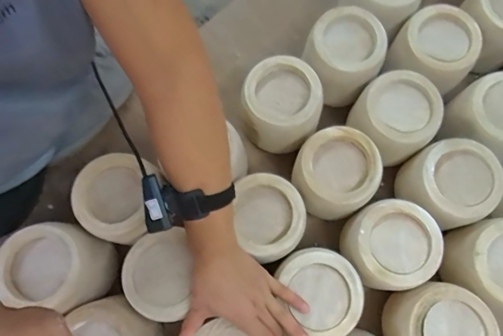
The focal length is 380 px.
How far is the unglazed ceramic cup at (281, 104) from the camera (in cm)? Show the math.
Opposite edges: (281, 55), (281, 153)
Real size ≈ 16.9 cm
Size in the image = 153 - 55 = 98 px
Depth = focal length × real size / size in the image = 380 × 16.9 / 98 = 65.5 cm
